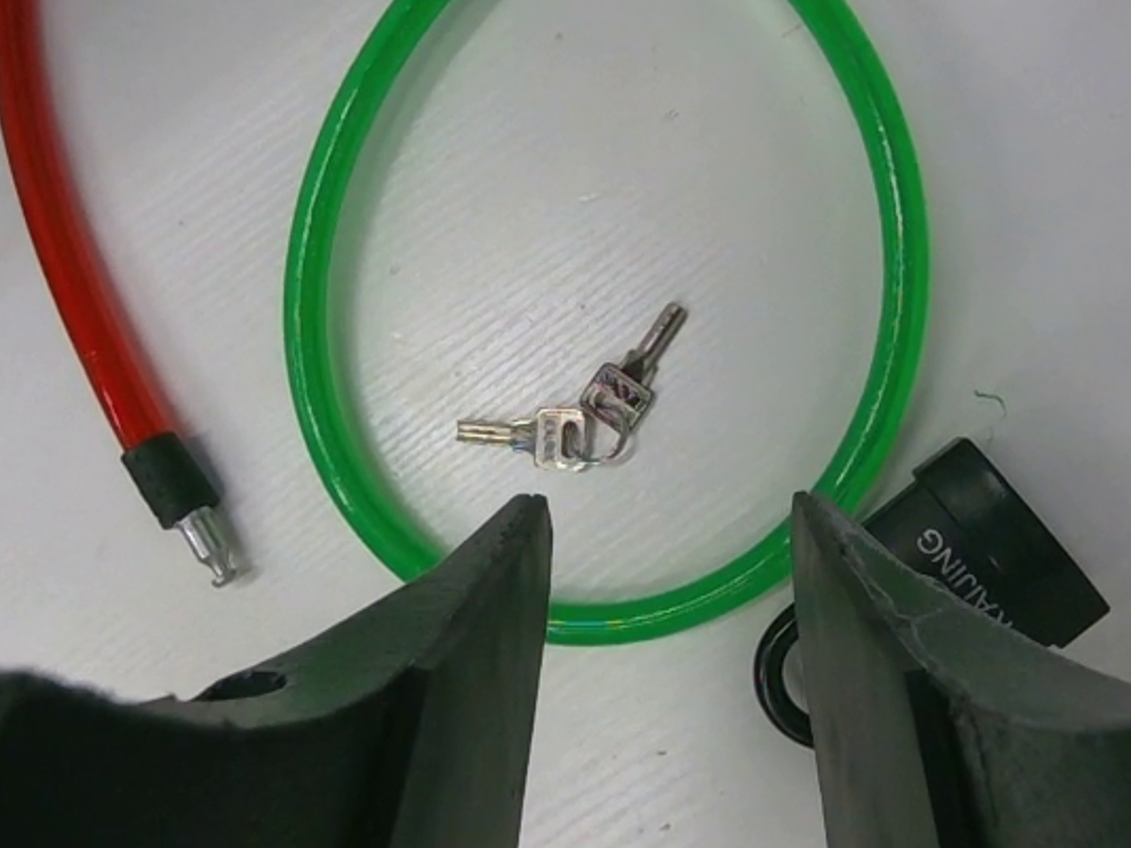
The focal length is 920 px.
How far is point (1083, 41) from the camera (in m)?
0.262
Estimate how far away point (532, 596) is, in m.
0.126
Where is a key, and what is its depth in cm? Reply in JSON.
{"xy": [549, 437], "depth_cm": 26.8}
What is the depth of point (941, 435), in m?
0.259
